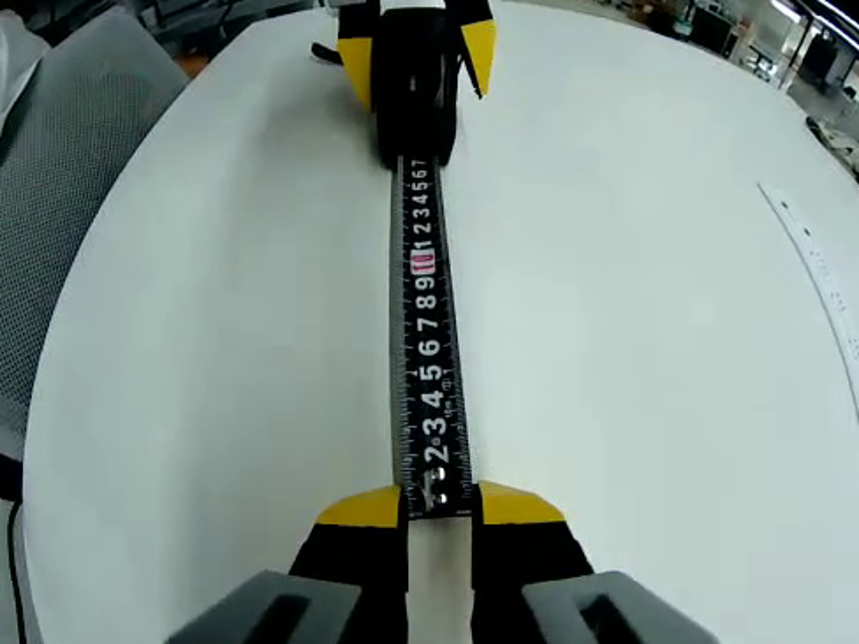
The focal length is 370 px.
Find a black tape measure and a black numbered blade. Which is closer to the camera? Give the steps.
Black tape measure: at (414, 60), depth ≈ 15.5 cm
Black numbered blade: at (433, 461), depth ≈ 11.8 cm
Depths: 11.8 < 15.5
Answer: black numbered blade
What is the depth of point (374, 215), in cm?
18.8
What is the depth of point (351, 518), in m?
0.081
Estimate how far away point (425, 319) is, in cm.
14.7
